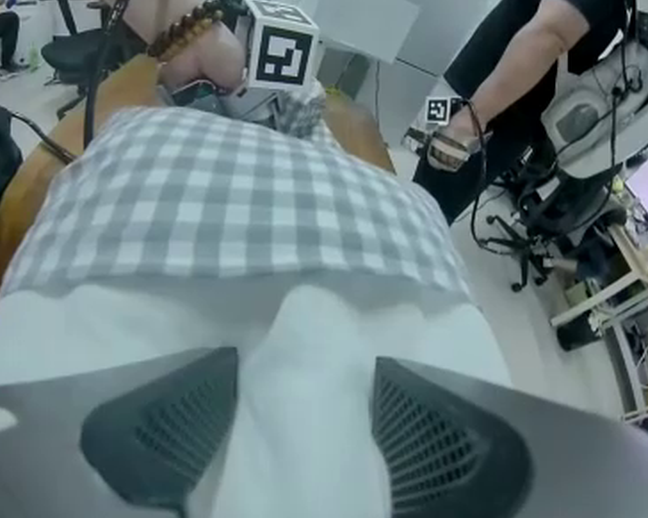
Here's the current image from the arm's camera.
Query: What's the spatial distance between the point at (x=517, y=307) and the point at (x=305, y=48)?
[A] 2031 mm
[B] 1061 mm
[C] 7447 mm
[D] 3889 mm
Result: A
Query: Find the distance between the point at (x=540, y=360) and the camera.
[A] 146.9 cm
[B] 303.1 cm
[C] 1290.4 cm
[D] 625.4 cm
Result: A
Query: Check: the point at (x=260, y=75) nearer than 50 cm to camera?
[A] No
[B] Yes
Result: B
